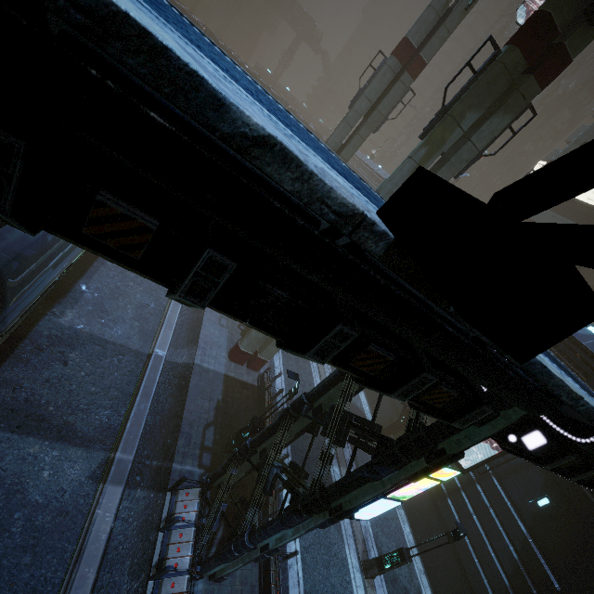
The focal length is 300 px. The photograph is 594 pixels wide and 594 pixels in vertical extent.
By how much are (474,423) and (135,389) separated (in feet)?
45.5

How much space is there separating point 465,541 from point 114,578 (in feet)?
52.0

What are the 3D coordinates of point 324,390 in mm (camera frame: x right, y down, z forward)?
(785, 2674, 8516)

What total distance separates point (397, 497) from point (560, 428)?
3.98 metres

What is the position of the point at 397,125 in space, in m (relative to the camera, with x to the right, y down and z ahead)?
(26.62, -45.26, 78.50)

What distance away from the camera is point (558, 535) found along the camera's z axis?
12.9 metres

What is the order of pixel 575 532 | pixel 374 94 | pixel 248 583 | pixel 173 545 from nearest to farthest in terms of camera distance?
pixel 173 545 < pixel 248 583 < pixel 575 532 < pixel 374 94

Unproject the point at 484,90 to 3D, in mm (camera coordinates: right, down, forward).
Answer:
(6602, -7290, 10484)

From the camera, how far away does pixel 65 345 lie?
13180 mm

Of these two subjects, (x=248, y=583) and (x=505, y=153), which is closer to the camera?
(x=248, y=583)

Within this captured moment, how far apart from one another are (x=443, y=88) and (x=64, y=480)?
256 feet

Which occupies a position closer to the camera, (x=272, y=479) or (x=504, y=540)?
(x=272, y=479)

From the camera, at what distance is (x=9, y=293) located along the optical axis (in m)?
10.5

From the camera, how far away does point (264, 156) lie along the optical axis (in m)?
1.00

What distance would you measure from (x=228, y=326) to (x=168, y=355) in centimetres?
435

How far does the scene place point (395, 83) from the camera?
757 inches

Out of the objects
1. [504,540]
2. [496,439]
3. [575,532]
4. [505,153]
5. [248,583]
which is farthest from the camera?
[505,153]

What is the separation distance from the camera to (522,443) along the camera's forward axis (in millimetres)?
5664

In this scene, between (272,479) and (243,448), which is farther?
(243,448)

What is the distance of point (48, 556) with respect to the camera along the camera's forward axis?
346 inches

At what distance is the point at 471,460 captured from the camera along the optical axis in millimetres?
16500

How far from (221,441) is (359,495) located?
8539mm

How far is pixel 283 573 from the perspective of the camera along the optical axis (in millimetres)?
11508
